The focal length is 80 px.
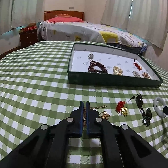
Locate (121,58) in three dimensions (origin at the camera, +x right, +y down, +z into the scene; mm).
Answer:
(166, -112, 328)

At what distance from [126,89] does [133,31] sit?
179.7 cm

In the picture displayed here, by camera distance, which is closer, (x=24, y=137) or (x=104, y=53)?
(x=24, y=137)

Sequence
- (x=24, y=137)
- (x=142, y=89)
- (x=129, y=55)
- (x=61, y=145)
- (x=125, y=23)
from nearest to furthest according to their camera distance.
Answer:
1. (x=61, y=145)
2. (x=24, y=137)
3. (x=142, y=89)
4. (x=129, y=55)
5. (x=125, y=23)

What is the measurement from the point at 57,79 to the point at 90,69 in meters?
0.090

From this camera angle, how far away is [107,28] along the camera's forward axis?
103.6 centimetres

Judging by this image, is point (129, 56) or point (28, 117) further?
point (129, 56)

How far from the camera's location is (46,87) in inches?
6.77

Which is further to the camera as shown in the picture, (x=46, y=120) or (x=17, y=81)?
(x=17, y=81)

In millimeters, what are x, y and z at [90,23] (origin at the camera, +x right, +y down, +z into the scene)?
(191, -1821, 1967)

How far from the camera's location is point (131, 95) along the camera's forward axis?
180 mm

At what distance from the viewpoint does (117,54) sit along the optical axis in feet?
1.131

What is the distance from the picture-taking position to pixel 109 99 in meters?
0.167

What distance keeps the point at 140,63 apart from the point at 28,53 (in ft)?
1.748

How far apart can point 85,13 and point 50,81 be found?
3.017 m

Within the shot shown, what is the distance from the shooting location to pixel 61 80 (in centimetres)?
19.2

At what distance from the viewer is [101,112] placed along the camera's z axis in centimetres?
14.2

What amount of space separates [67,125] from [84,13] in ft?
10.351

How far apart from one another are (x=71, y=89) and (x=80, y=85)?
23mm

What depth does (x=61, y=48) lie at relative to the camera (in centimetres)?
33.5

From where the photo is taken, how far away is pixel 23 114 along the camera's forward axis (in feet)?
0.380

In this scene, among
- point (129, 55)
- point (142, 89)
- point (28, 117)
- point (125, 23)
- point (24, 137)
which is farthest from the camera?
point (125, 23)

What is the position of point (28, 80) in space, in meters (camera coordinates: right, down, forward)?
(-0.143, -0.008, 0.178)
